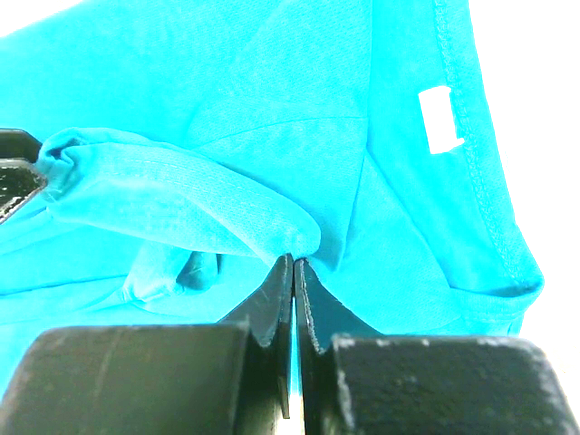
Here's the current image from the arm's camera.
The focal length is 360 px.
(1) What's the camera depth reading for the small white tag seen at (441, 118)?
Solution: 0.143 m
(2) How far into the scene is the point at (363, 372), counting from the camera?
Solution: 0.031 m
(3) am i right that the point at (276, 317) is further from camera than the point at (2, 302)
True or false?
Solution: false
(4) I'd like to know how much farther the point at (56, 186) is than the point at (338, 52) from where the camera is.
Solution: 0.025 m
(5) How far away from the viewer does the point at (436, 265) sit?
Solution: 0.159 m
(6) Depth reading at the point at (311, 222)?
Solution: 0.150 m
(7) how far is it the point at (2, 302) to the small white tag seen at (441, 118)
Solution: 0.285 m
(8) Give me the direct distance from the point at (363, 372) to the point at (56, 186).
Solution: 0.182 m
